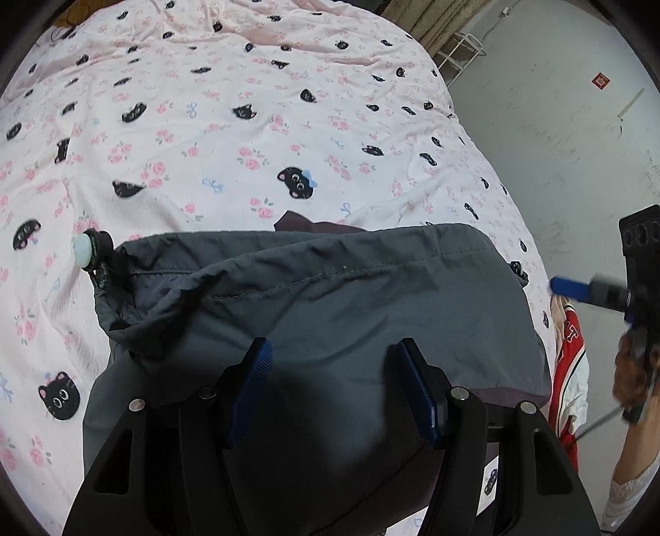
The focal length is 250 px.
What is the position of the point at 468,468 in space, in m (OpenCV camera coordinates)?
(0.032, 0.045, 0.040)

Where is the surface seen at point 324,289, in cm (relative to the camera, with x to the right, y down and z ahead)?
(-0.3, 0.6, 12.9)

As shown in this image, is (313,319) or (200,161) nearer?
(313,319)

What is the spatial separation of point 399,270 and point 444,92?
74.7 cm

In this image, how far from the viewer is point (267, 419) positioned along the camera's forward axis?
9.8cm

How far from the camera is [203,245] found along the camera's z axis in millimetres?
123

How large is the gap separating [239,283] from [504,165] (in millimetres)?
1611

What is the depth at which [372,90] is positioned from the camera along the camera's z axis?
402 millimetres

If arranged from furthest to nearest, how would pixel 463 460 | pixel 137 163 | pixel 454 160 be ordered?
pixel 454 160 → pixel 137 163 → pixel 463 460

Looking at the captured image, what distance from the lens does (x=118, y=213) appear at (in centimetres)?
11.6

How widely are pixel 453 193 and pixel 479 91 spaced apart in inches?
64.61

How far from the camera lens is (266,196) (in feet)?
0.621

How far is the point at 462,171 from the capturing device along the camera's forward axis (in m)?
0.399

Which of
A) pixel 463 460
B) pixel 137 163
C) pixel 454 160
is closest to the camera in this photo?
pixel 463 460

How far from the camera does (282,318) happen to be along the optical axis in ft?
0.402

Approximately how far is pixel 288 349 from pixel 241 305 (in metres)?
0.031

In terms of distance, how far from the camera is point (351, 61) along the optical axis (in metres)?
0.423

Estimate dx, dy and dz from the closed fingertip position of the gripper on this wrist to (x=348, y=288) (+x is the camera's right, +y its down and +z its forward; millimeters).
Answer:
(10, -29, 2)

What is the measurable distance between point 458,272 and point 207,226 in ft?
0.570

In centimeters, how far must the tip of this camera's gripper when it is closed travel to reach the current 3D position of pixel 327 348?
1.0

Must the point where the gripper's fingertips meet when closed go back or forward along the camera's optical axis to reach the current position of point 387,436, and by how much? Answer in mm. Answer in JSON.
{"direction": "back", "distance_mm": 28}

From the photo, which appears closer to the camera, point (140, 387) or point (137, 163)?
point (140, 387)

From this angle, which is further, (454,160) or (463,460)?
(454,160)

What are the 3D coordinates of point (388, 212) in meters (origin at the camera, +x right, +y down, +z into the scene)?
(0.056, -0.065, 0.237)

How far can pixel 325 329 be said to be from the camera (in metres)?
0.124

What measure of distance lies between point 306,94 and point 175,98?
17.9 cm

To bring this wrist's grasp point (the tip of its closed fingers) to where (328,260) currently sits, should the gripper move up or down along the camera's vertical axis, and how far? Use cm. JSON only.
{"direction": "up", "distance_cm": 4.4}
